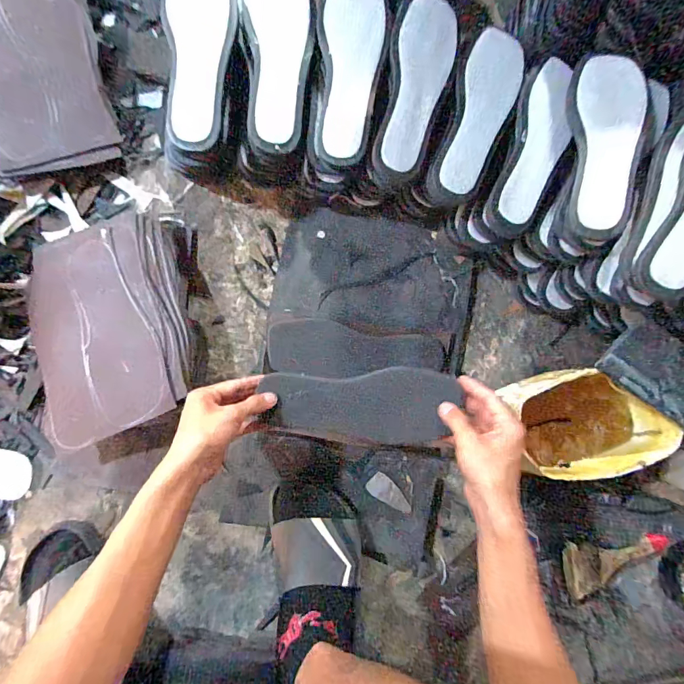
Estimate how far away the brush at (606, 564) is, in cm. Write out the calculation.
Edges: (569, 596), (667, 536)
Real size across the view ≈ 16.5 cm
Apparent size = √((667 − 569)² + (596 − 536)²) = 115 px
Focal length ≈ 380 px
Depth = focal length × real size ÷ apparent size = 380 × 16.5 ÷ 115 = 54.5 cm
